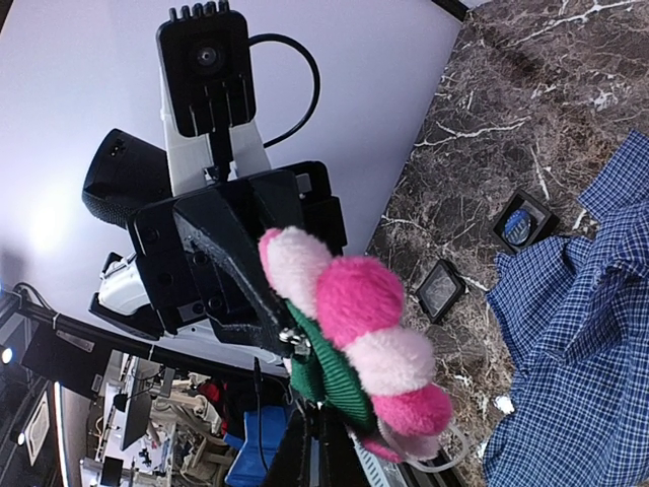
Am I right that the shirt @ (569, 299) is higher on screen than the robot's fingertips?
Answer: yes
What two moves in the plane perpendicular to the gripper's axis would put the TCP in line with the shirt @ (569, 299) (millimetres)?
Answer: 201 to the right, 49 down
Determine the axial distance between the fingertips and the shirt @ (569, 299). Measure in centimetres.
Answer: 12
